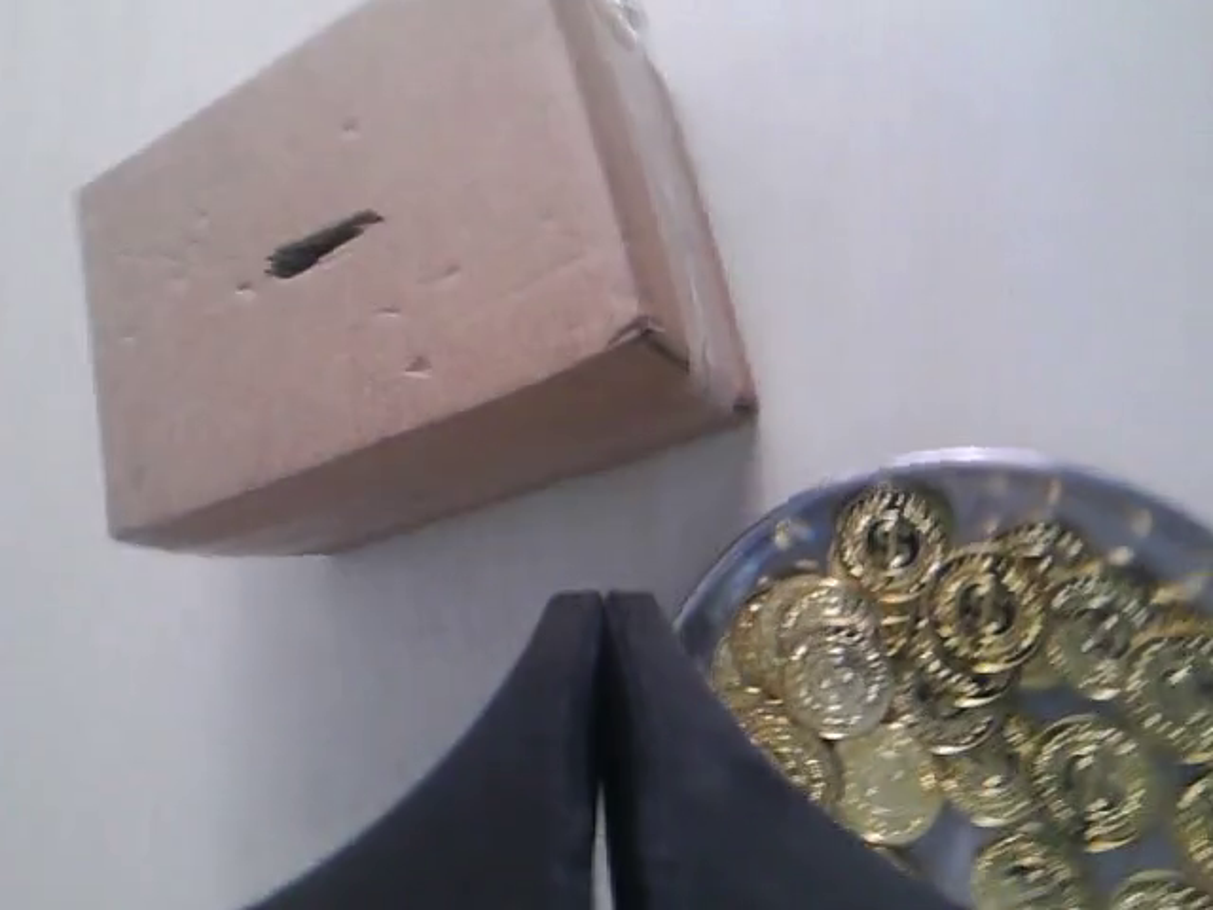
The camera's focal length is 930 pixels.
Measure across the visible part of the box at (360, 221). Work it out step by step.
Real size ~ 15.9 cm
Endpoints: (305, 45), (451, 512)
Size in pixels = sqrt((451 - 305)**2 + (512 - 45)**2) = 489 px
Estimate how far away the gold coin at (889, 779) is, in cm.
26.6
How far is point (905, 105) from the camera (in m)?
0.309
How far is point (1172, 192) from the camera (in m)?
0.273
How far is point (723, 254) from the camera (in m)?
0.329
